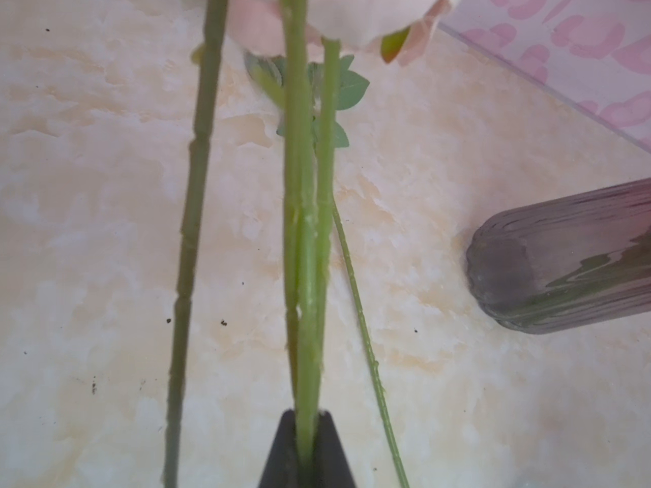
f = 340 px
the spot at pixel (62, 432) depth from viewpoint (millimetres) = 188
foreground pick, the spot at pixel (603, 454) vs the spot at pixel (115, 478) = spot at pixel (115, 478)
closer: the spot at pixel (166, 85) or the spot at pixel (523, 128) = spot at pixel (166, 85)
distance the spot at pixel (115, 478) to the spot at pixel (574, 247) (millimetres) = 322
